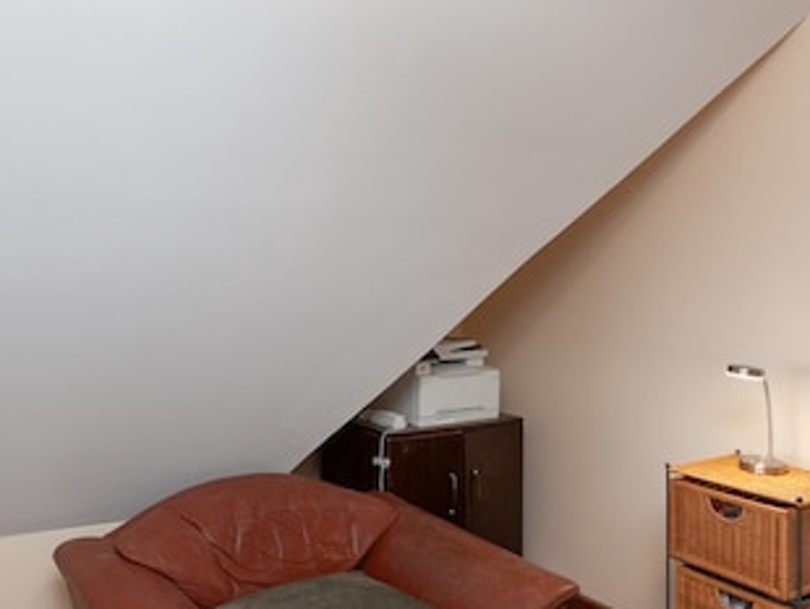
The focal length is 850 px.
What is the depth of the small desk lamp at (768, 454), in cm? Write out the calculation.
Opposite edges: (741, 363), (764, 475)
Physical size: about 33.8 cm
Apparent size = sqrt((764 - 741)^2 + (475 - 363)^2) = 114 px
Distance = focal length * physical size / apparent size = 850 * 33.8 / 114 = 252.0 cm
